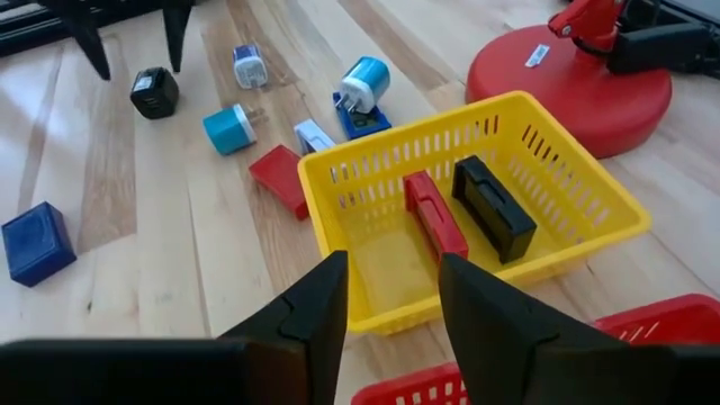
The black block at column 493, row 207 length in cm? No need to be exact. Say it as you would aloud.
seven centimetres
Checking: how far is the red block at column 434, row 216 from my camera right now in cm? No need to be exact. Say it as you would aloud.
twenty-one centimetres
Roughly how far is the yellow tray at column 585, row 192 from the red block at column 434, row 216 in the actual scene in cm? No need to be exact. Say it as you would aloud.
eight centimetres
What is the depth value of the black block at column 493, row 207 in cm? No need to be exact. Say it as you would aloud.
twenty-one centimetres
